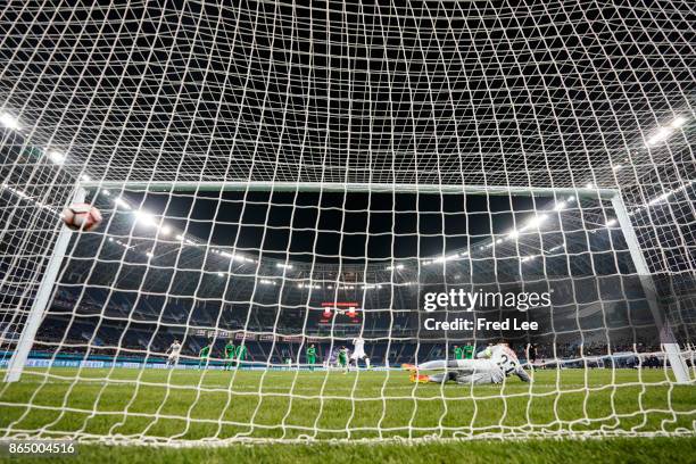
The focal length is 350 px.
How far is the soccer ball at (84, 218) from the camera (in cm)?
334.2
